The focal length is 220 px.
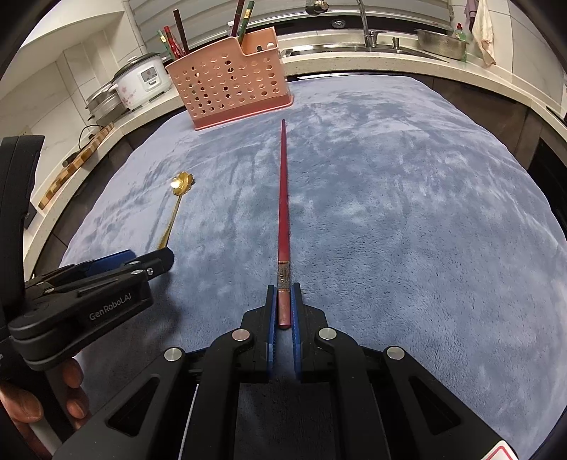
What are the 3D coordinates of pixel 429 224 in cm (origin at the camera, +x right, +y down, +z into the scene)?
(9.5, -0.9, 12.3)

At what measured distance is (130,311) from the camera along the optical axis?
0.278 feet

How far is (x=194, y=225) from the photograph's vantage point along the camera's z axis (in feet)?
0.58

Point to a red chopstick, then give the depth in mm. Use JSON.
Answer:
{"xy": [283, 197], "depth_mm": 166}

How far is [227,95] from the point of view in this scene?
11.49 inches

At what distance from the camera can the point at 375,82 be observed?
12.80 inches

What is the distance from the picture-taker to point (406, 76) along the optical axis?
39.4cm

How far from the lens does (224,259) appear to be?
0.484 feet

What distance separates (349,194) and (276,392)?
0.14 m

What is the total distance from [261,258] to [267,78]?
0.29 metres

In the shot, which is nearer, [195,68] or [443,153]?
[443,153]

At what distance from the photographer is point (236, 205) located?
0.583 feet

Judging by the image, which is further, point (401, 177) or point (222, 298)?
point (401, 177)

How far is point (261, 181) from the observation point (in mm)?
189

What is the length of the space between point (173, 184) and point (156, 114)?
0.53m

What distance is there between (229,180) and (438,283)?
7.56 inches

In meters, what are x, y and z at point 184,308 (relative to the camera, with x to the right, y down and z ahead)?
(-0.068, 0.048, 0.132)

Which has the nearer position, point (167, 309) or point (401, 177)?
point (167, 309)
